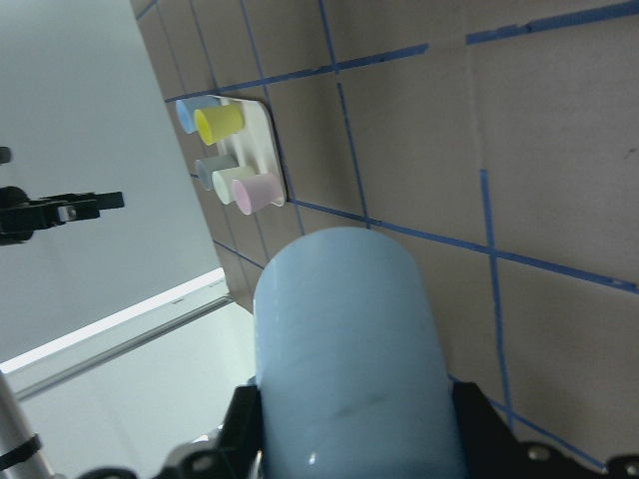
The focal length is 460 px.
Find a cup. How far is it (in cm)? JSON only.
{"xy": [254, 192], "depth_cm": 93.1}
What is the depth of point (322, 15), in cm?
64.0
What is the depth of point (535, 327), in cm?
54.6
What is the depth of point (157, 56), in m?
1.291
